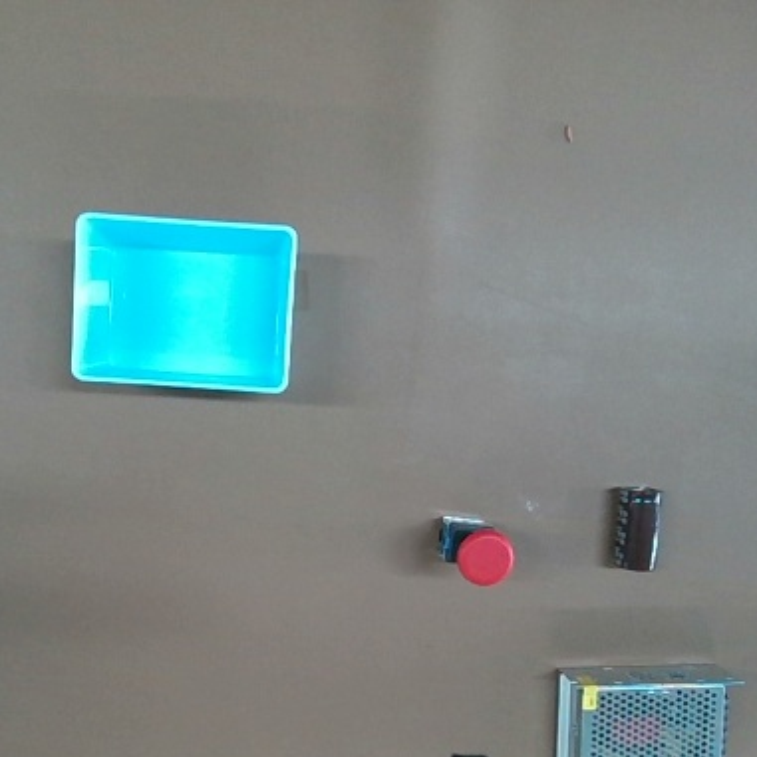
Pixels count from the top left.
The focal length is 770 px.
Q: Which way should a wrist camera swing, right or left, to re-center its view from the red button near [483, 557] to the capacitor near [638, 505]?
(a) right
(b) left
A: (a)
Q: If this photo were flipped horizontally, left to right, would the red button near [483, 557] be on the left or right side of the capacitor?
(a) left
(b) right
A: (b)
